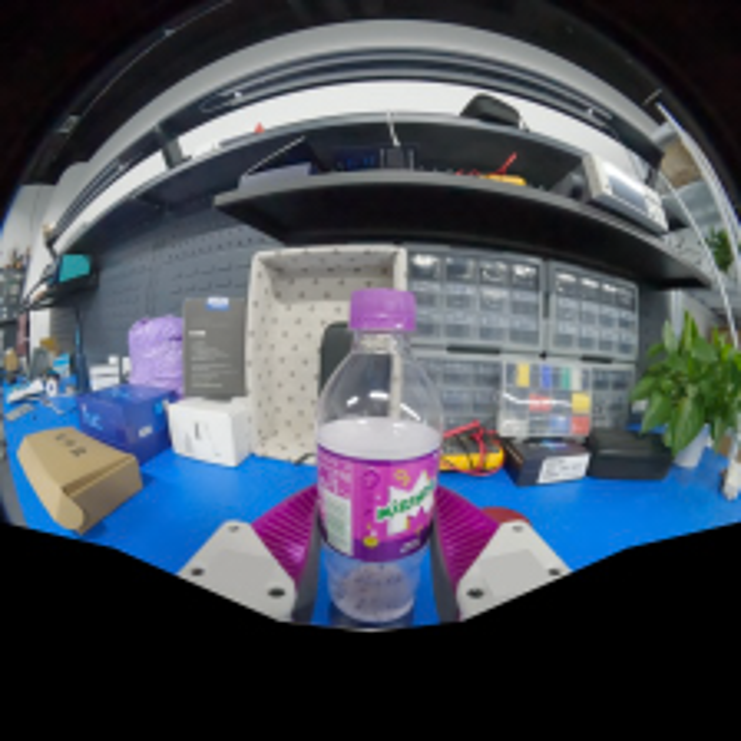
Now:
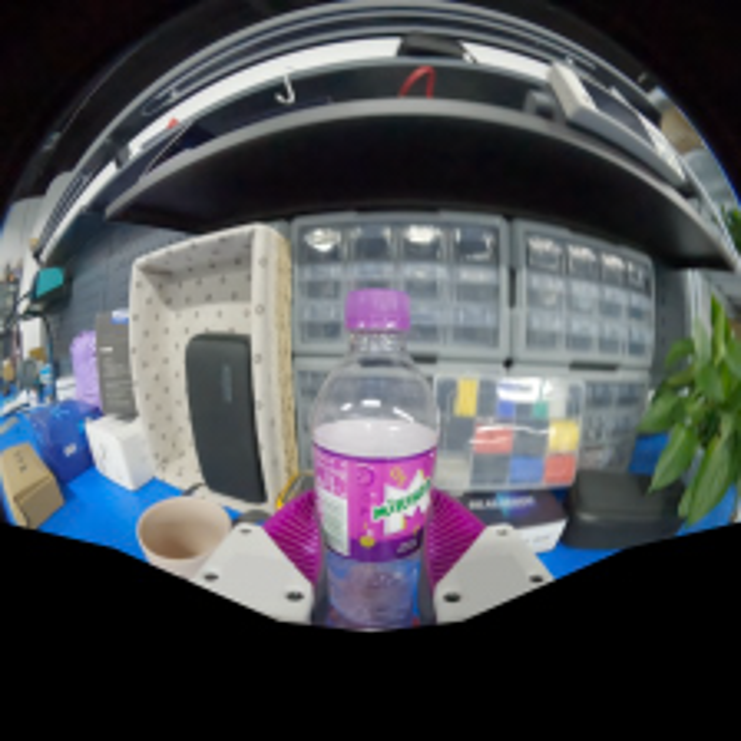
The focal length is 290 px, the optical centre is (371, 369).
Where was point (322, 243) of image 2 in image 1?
[423, 264]
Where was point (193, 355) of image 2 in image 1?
[330, 340]
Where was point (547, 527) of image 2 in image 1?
[578, 458]
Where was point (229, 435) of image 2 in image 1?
hidden
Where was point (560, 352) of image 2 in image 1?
[575, 349]
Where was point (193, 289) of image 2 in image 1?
[308, 287]
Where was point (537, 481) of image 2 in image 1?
[567, 432]
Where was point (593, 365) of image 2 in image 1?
[596, 358]
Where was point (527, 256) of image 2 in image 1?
[556, 285]
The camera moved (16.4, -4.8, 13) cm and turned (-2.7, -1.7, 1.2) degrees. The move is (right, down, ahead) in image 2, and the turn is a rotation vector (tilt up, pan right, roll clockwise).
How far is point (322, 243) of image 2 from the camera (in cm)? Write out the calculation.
In image 1: (423, 264)
Lens distortion: too large to triangulate
Depth ≈ 33.8 cm
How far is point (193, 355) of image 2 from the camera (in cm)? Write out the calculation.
In image 1: (330, 340)
Lens distortion: too large to triangulate
Depth ≈ 29.2 cm
